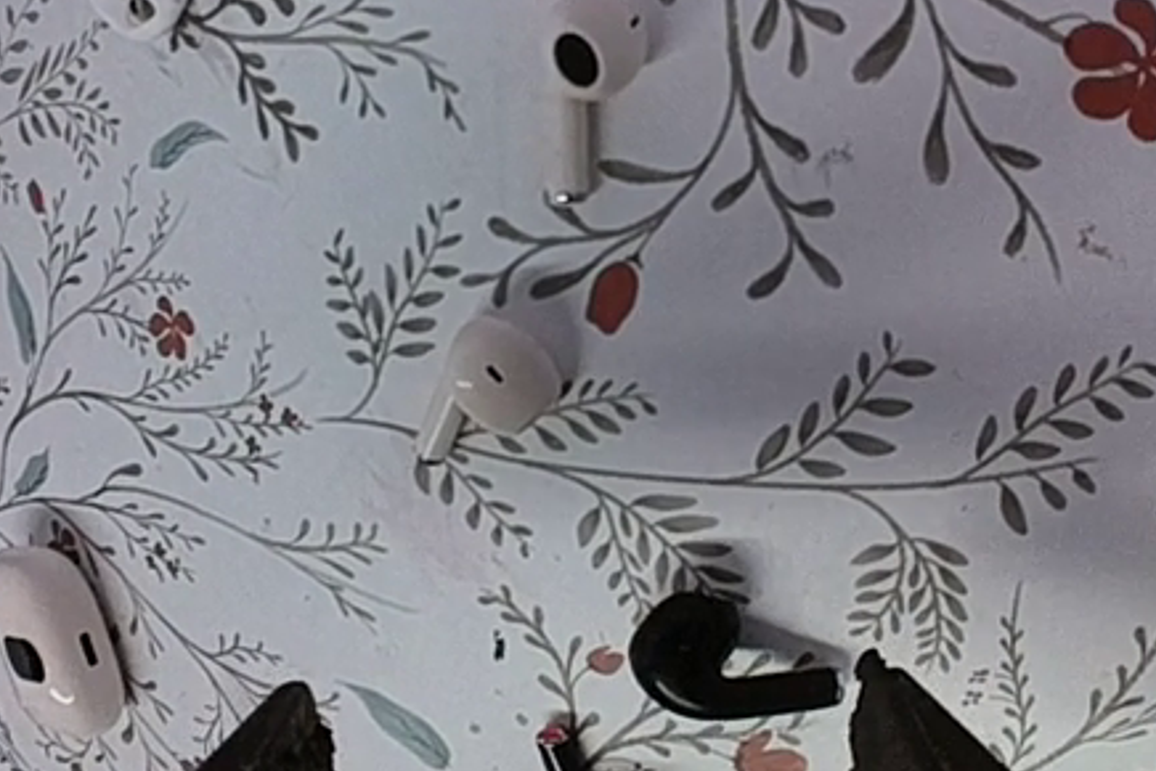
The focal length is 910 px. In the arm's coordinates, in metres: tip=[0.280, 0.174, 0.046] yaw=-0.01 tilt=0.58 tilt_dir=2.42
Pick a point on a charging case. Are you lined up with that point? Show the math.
Charging case: pixel (41, 605)
Going straight down, the gripper lands at: (689, 612)
Offset right in the image ≈ -0.162 m
Offset up in the image ≈ -0.036 m
Image right, in the arm's axes = (cos(yaw), sin(yaw)) = (cos(-0.01), sin(-0.01)) = (1.000, -0.010)
Image up, in the arm's axes = (-sin(yaw), cos(yaw)) = (0.010, 1.000)
Move = offset right × image right + offset up × image up = -0.162 × (1.000, -0.010) + (-0.036) × (0.010, 1.000) = (-0.162, -0.034) m
Target = tip + move = (0.280, 0.174) + (-0.162, -0.034) = (0.118, 0.140) m
Length of the move = √((-0.162)² + (-0.034)²) = 0.166 m
Lined up (within 0.02 m)? 0.166 ≥ 0.02, so no
